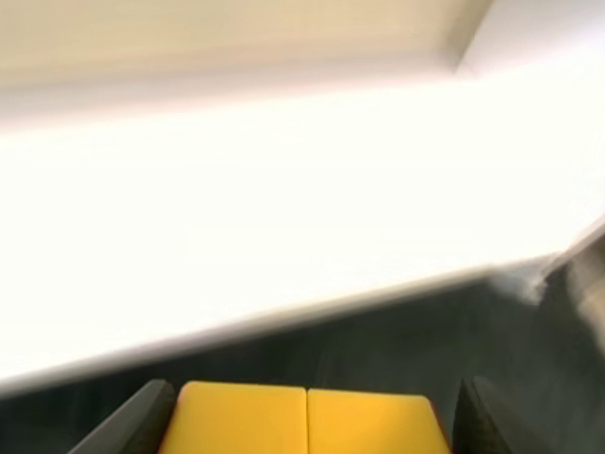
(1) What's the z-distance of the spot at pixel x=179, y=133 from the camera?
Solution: 32.9 centimetres.
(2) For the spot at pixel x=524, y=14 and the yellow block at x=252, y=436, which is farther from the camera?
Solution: The spot at pixel x=524, y=14.
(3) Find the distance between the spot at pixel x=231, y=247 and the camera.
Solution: 28.8 centimetres.
